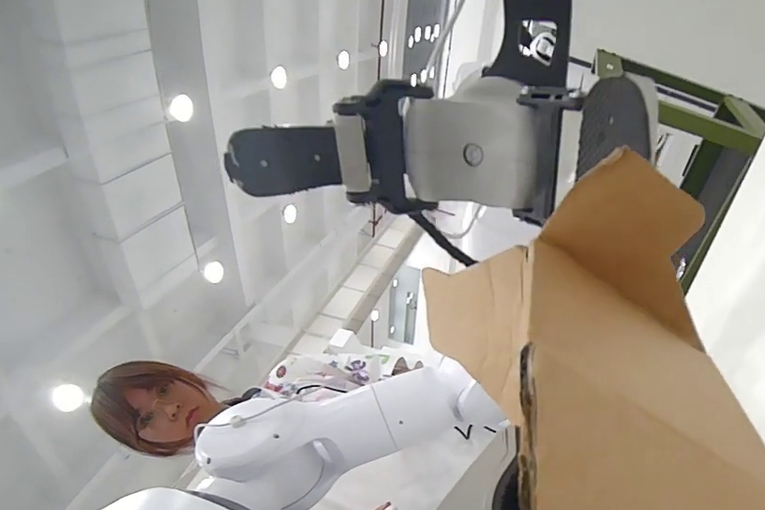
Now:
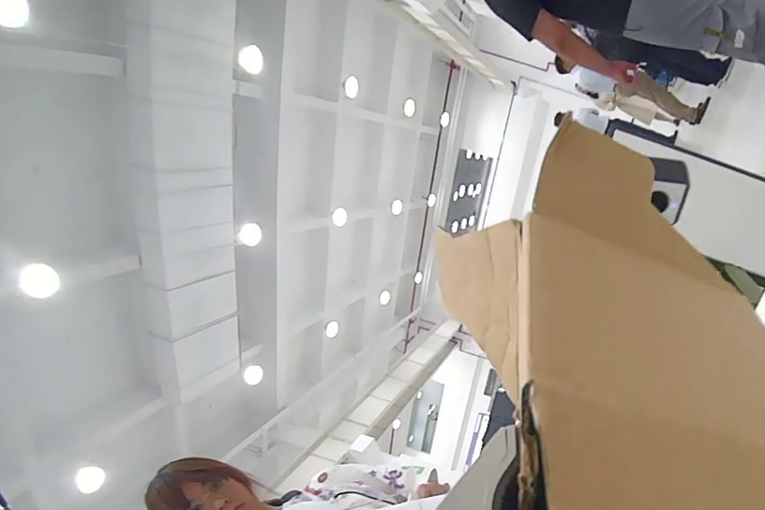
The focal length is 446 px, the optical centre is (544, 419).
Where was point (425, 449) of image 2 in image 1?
[407, 340]
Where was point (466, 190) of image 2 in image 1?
[422, 34]
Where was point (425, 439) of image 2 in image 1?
[406, 329]
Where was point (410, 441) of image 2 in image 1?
[391, 332]
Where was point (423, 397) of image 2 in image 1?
[399, 284]
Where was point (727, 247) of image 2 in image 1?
[725, 75]
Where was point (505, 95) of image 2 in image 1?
out of view
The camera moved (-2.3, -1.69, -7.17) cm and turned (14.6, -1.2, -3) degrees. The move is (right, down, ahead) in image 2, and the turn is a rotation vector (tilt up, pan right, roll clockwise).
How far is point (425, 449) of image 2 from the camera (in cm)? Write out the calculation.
In image 1: (407, 340)
Lens distortion: small
With the camera's turn undone = (407, 340) rotated by (-14.6, 1.2, 3) degrees = (420, 448)
Parallax in x = 420 - 425 = -5 px, too small to triangulate
Depth by eye: about 613.6 cm
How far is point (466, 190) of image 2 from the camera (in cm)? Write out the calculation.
In image 1: (422, 34)
Lens distortion: too large to triangulate
Depth by eye: about 641.0 cm
